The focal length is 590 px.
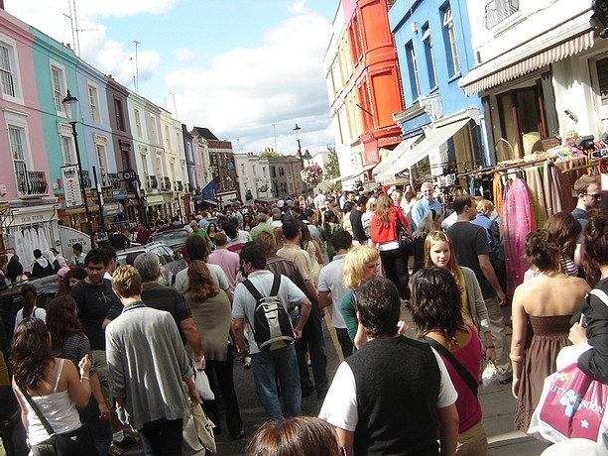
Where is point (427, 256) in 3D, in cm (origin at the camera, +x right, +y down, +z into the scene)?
(108, 25, 516)

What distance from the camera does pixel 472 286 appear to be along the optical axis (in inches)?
186

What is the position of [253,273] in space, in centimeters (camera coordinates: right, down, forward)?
(-46, 41, 537)

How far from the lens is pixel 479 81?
40.8 feet

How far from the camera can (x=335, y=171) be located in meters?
67.3

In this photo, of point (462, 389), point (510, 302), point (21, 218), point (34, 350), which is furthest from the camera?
point (21, 218)

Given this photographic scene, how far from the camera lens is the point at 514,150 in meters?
13.1

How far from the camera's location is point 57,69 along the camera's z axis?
24.6m

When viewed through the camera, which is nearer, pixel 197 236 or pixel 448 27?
pixel 197 236

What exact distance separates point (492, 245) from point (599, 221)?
455 cm

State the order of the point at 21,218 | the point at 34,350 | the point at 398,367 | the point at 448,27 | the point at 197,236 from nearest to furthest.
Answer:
the point at 398,367, the point at 34,350, the point at 197,236, the point at 448,27, the point at 21,218

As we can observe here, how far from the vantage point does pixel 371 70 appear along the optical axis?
1031 inches

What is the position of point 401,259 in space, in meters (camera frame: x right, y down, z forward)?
(1.52, 0.49, 9.20)

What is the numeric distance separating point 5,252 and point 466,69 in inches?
536

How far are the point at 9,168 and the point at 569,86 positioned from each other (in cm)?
1672

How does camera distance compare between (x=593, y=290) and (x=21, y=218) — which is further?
(x=21, y=218)

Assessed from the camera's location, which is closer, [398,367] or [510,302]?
[398,367]

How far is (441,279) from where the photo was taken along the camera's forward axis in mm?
3279

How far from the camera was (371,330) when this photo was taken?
2850mm

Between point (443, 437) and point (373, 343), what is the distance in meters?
0.62

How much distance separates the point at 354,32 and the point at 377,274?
26.9 meters

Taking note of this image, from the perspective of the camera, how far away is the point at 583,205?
628cm

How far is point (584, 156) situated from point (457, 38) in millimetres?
7967
